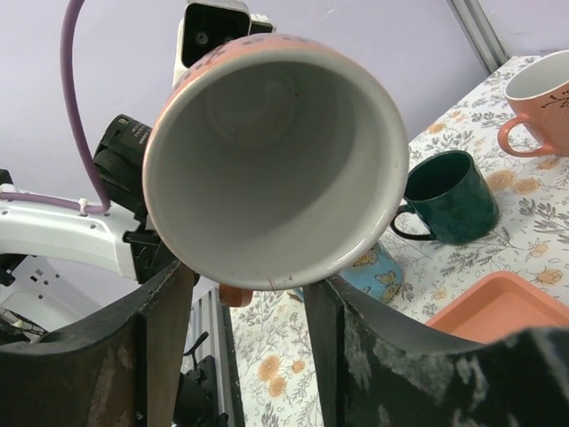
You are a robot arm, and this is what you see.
Toward the dark mug at (448, 197), the blue butterfly mug at (374, 273) must move in the image in this vertical direction: up.
In this photo, the way the blue butterfly mug at (374, 273) must go, left or right, to reach the pink tray at (503, 306) is right.
From the camera's view, the hand is located, with respect to the small pink mug at (552, 92), on the left.
Looking at the dark mug at (448, 197), you'd find the gripper off to the left in this shot.
